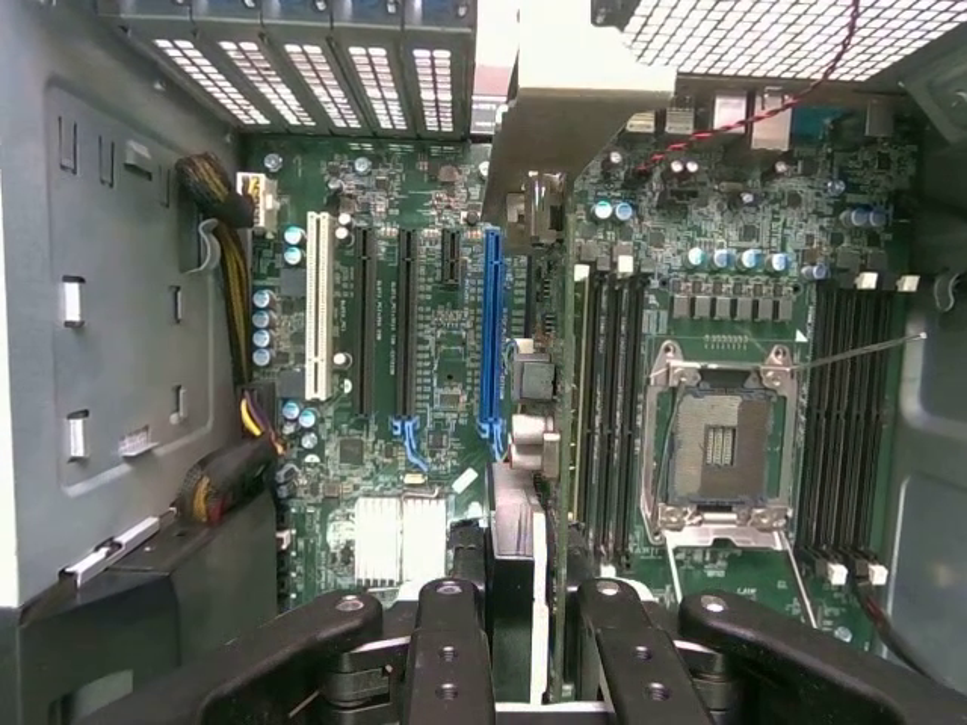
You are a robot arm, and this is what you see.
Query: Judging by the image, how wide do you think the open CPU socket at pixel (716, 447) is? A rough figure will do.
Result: Approximately 8 centimeters
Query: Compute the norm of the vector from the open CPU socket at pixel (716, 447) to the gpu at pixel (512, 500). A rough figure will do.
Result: Approximately 20 centimeters
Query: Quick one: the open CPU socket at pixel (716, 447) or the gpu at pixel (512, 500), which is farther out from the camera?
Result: The open CPU socket
